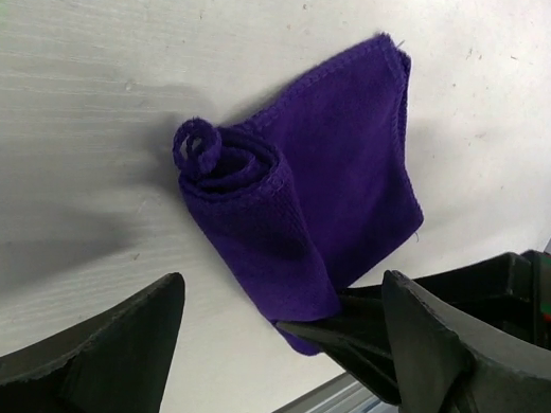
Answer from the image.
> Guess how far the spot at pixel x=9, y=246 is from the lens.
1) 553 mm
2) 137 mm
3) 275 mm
2)
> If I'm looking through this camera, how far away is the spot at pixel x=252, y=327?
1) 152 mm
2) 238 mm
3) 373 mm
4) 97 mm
2)
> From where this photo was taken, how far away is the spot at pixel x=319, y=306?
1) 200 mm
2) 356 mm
1)
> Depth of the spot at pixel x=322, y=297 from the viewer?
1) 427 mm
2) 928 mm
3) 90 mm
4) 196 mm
4)
